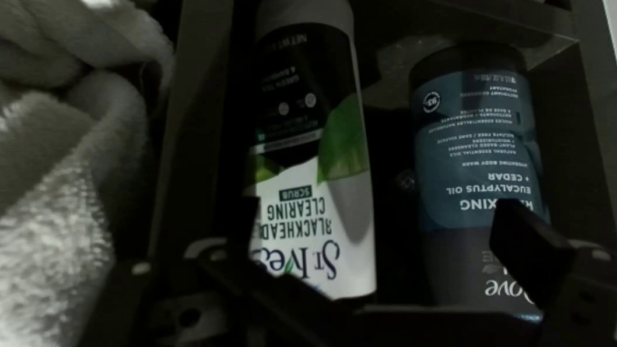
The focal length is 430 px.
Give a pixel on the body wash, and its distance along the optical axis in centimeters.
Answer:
(477, 157), 20.8 centimeters

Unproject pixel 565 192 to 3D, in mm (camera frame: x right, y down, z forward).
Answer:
(134, 10, 226)

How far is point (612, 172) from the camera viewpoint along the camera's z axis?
211 millimetres

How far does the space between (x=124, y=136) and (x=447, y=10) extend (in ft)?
0.503

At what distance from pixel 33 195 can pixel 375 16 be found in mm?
163

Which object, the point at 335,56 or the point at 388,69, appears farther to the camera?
the point at 388,69

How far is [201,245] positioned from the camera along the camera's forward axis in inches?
5.08

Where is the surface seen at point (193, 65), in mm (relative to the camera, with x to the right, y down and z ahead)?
(-42, -39, 155)

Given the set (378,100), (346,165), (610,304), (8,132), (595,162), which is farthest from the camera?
(378,100)

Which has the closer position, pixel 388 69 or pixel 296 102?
pixel 296 102

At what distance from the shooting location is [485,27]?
21.2 centimetres

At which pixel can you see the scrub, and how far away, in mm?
[308, 139], 169 mm

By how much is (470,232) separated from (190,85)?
0.140 metres

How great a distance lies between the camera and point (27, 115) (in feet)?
0.400

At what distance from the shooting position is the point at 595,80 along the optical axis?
220 millimetres

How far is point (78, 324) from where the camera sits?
4.22 inches

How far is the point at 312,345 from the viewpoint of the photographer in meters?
0.079

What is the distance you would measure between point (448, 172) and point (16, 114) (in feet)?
0.589

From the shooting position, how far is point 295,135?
0.172 m

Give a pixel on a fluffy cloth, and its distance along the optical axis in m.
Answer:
(43, 210), 0.106 m
